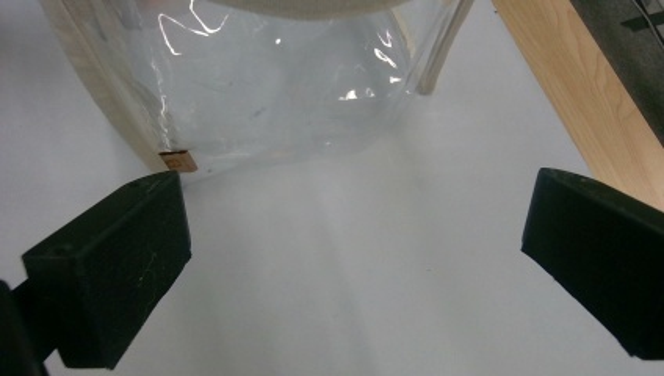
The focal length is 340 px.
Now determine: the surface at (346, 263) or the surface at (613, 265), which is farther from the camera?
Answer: The surface at (346, 263).
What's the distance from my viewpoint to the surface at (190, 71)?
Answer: 29.2 cm.
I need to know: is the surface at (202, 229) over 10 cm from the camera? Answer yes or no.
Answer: Yes.
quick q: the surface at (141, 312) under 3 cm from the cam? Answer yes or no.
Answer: No.
